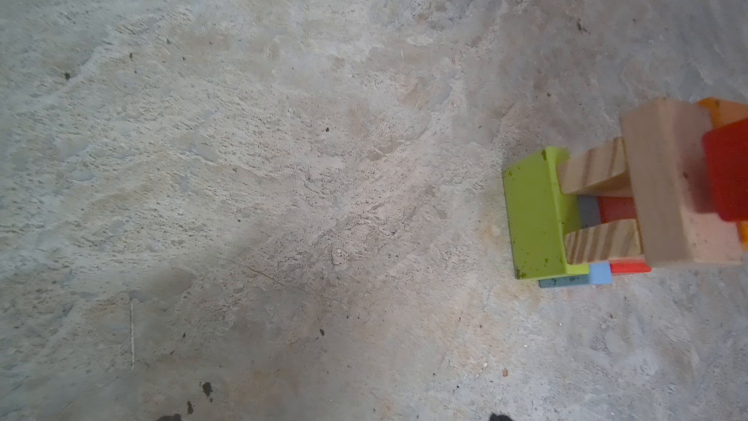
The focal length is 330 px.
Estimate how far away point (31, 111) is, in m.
0.13
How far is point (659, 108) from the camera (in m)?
0.13
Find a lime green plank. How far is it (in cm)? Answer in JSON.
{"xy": [543, 211], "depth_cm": 16.7}
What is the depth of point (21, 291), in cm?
11.9
